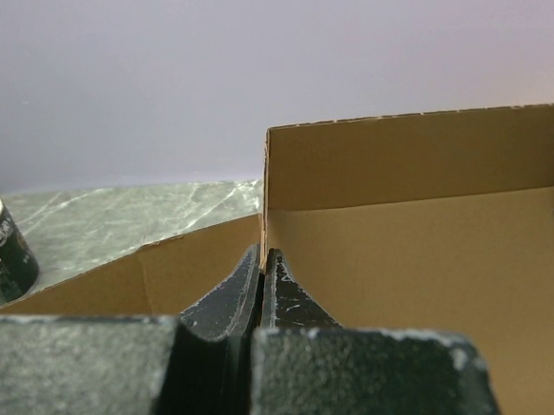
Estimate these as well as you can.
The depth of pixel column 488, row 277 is 8.6 in.
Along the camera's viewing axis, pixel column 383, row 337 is 1.3 in out.
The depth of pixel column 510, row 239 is 8.8 in.
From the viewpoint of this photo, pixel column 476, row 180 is 8.6 in away.
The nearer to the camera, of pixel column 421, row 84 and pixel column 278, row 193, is pixel column 278, row 193.
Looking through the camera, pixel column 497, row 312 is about 8.3 in away.
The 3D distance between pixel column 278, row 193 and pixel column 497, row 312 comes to 5.7 in.
